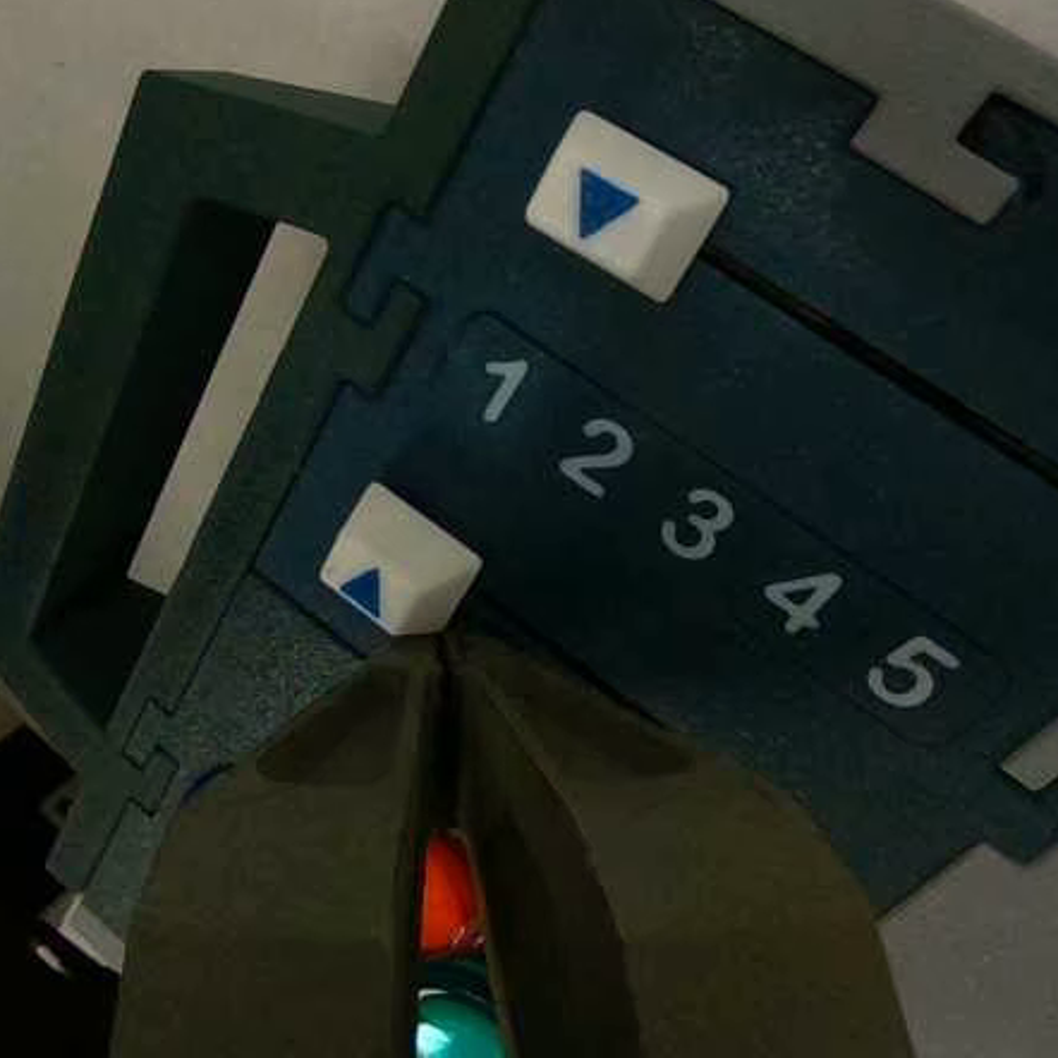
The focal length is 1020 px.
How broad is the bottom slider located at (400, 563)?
0.8 inches
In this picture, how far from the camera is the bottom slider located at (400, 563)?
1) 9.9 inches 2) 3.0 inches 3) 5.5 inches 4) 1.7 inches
3) 5.5 inches
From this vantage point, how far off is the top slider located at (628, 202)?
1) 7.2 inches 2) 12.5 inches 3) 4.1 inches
3) 4.1 inches
